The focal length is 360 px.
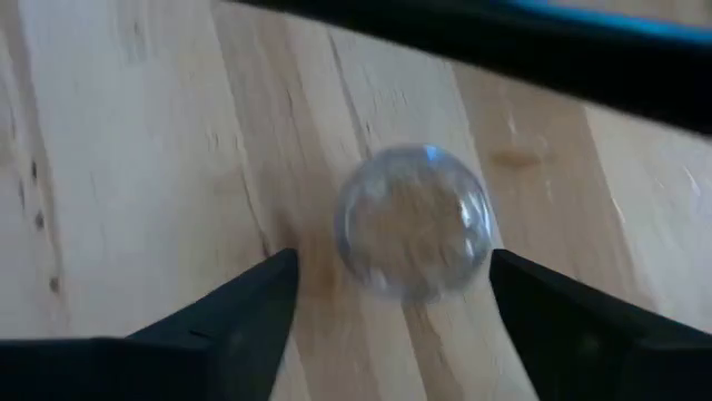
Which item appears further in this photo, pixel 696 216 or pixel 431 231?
pixel 696 216

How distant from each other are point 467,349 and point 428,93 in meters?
0.10

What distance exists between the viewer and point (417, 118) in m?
0.14

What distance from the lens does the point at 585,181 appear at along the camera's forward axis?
0.450 feet

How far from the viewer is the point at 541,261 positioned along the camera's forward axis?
137mm

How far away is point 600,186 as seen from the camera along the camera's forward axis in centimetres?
13.7

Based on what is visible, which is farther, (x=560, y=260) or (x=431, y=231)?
(x=560, y=260)

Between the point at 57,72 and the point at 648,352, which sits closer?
the point at 648,352

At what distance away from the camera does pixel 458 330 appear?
0.14m

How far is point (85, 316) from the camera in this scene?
0.476ft

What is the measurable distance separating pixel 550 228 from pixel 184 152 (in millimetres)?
148

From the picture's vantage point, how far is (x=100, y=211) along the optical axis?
146 millimetres

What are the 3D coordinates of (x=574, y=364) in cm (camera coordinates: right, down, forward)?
(4.2, 3.2, 7.0)

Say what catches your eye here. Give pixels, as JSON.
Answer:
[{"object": "clear-lidded jar", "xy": [414, 218]}]

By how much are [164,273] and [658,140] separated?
0.656 feet

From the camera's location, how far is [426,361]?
0.451 feet

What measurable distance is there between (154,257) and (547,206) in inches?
6.18

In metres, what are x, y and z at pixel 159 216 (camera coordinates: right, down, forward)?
(-0.082, 0.006, 0.145)
